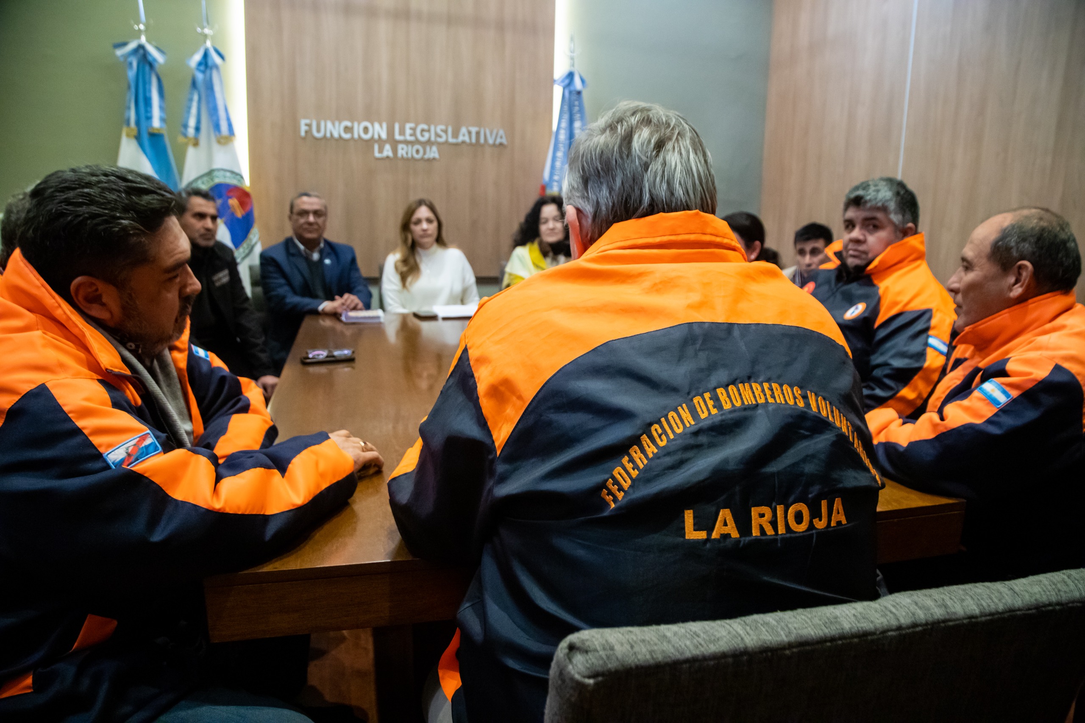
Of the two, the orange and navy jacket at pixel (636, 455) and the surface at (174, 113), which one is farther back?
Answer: the surface at (174, 113)
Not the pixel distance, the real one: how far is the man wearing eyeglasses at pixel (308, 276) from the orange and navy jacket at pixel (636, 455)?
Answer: about 329 cm
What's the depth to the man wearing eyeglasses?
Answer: about 395 cm
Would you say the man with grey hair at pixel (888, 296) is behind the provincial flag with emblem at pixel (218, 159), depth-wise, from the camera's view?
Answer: no
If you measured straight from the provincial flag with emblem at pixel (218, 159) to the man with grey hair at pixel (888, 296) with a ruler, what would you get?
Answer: about 331 cm
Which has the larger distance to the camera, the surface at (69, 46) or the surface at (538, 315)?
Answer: the surface at (69, 46)
